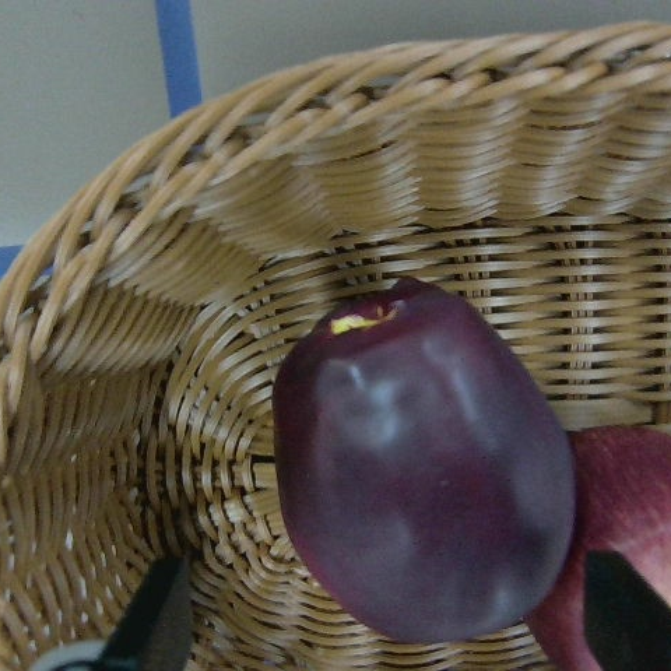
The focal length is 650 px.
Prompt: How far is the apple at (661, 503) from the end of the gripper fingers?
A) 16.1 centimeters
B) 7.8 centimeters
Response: B)

